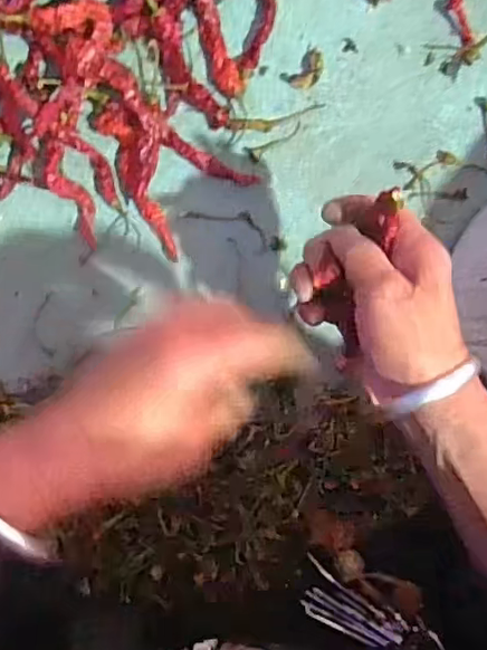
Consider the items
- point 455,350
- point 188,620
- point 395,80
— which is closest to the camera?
point 455,350

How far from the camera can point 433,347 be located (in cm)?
30.1

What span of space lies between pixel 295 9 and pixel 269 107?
0.077 meters

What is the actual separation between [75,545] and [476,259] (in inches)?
12.73

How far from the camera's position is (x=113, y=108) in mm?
428

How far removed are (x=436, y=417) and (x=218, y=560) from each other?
7.40 inches

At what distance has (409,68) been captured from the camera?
461 millimetres

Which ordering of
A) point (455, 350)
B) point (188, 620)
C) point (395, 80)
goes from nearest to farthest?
point (455, 350), point (188, 620), point (395, 80)

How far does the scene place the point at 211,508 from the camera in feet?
1.378

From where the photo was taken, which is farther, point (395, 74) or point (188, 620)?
point (395, 74)

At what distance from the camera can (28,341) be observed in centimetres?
44.6

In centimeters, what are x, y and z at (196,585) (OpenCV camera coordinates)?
(-3.0, 16.4, 41.5)

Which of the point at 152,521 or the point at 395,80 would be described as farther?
the point at 395,80

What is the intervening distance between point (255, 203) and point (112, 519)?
9.10 inches

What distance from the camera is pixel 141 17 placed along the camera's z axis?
42.3cm

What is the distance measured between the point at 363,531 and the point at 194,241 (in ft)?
0.741

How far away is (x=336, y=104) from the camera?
457 millimetres

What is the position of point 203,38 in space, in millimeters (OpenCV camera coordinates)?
(-28, -204, 447)

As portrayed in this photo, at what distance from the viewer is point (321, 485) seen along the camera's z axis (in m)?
0.438

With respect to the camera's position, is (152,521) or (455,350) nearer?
(455,350)

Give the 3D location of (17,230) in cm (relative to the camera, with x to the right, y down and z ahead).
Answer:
(-15.6, -6.5, 44.3)

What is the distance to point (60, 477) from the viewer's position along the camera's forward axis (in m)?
0.274

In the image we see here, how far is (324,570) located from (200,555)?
0.291 feet
